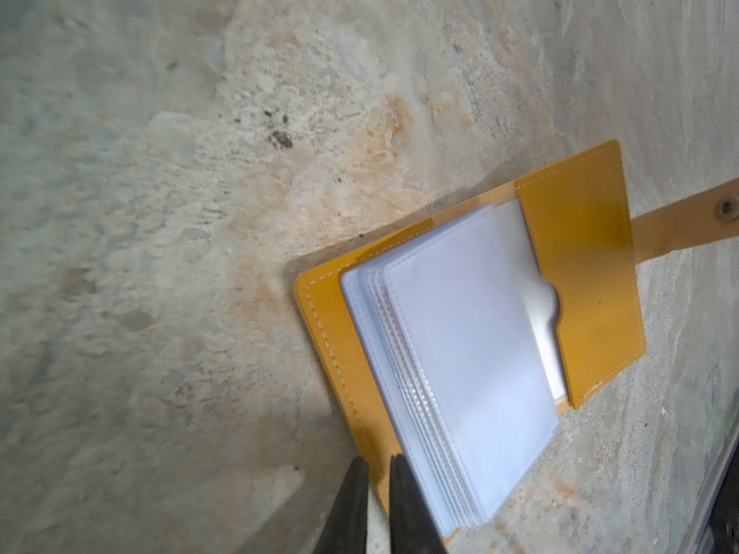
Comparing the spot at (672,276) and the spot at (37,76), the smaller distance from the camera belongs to the spot at (37,76).
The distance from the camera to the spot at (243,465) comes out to 84 mm.
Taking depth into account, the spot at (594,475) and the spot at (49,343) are 241 mm apart.
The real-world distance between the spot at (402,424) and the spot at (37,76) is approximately 122 mm.
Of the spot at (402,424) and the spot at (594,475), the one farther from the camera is the spot at (594,475).
